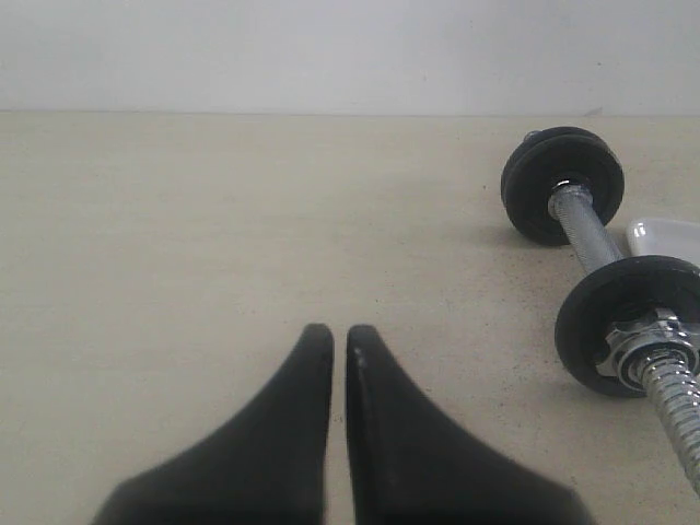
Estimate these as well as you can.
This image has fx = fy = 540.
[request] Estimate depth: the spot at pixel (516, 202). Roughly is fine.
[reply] 38 centimetres
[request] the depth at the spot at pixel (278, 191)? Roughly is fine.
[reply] 49 centimetres
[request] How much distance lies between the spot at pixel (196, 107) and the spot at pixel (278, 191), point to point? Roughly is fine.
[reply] 21 centimetres
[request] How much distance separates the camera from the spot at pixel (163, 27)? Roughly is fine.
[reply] 58 centimetres
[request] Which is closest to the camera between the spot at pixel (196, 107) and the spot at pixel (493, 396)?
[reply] The spot at pixel (493, 396)
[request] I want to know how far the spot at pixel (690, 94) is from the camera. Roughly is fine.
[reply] 62 centimetres
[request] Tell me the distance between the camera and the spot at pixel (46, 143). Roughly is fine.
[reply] 56 centimetres
